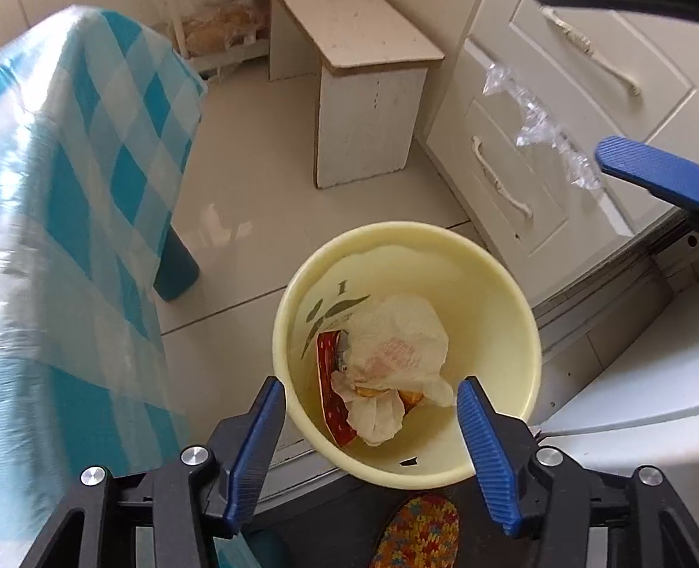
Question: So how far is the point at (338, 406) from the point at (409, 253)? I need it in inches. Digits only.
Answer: 8.6

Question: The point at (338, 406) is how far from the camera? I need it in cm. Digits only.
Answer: 43.9

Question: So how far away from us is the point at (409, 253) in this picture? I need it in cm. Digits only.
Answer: 33.5

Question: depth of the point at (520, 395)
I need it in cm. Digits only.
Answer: 26.4

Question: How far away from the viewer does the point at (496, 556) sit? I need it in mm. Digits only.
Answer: 381

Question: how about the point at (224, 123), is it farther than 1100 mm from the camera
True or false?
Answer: false

